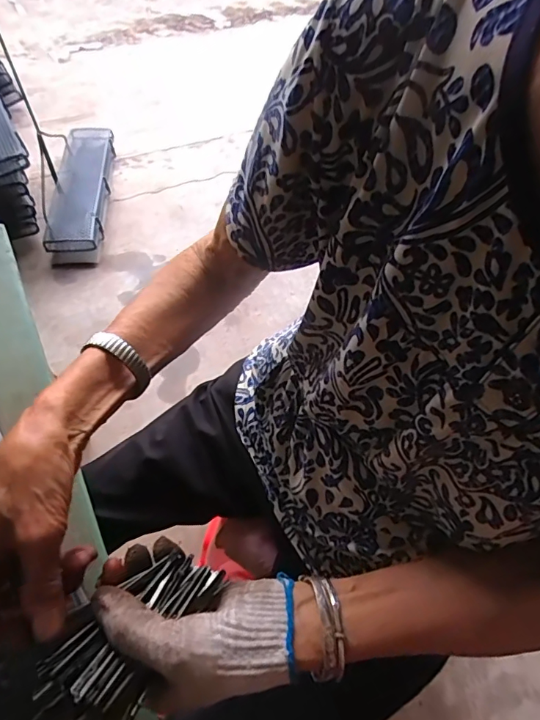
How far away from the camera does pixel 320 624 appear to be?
28.1 cm

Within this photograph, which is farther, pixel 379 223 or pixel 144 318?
pixel 144 318

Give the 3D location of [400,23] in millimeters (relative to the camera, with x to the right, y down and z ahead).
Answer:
(57, -147, 196)

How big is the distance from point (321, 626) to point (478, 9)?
0.322m

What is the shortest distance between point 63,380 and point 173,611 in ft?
0.557

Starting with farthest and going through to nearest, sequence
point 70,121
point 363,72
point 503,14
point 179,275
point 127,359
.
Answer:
point 70,121, point 179,275, point 127,359, point 363,72, point 503,14

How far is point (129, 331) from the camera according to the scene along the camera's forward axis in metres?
0.360

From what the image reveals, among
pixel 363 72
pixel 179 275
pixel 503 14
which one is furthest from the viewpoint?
pixel 179 275

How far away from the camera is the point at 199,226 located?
152.2 cm

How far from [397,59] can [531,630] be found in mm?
347

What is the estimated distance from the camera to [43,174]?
1583mm

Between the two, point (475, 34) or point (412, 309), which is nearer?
point (475, 34)

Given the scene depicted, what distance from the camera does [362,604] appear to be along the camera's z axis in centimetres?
29.4

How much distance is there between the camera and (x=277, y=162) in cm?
27.2

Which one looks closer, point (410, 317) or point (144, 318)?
point (410, 317)

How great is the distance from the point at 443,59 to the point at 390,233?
80 mm

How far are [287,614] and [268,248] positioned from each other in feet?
0.803

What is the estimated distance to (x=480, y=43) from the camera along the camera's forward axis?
6.59 inches

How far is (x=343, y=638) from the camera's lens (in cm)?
27.6

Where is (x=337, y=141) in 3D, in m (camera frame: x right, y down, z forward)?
(0.037, -0.118, 0.243)

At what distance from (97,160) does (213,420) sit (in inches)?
64.28

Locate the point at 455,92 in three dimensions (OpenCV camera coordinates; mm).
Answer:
(75, -108, 181)

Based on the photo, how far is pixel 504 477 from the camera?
0.260 meters
